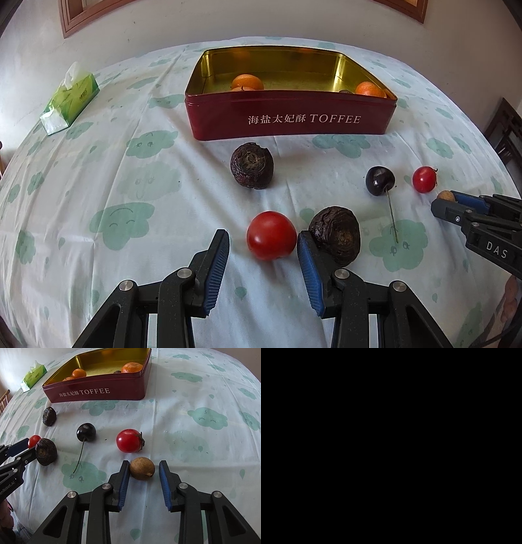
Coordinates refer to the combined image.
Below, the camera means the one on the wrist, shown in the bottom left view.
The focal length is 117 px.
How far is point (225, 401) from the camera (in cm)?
18.6
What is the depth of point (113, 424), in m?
0.16
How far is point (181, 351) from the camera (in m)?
0.34
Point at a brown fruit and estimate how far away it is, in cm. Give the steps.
Pixel: (142, 468)
Edges: (142, 456), (142, 480)
Apparent size = 480 - 456 = 24 px
True size ≈ 2.4 cm
Distance = focal length * true size / apparent size = 117 * 2.4 / 24 = 11.7 cm
